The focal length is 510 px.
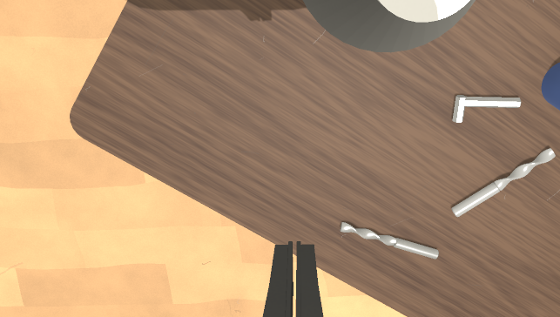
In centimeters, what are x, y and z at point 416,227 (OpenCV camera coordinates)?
(9.7, 4.9, 35.7)

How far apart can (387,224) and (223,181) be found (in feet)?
0.39

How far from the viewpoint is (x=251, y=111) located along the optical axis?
1.069 ft

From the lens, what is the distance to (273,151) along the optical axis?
337 mm

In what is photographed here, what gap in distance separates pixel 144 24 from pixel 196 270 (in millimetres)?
179

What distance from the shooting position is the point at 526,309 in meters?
0.38

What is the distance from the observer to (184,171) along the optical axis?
0.35 m

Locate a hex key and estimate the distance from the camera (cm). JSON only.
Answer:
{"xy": [482, 103], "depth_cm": 31.1}

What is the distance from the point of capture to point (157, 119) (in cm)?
33.1

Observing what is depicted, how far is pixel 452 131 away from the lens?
12.83 inches

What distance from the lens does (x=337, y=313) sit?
39.1 cm

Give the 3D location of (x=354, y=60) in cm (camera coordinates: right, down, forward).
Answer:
(4.6, -6.0, 30.9)

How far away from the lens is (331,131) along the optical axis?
32.9cm

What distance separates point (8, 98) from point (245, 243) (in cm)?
18.1
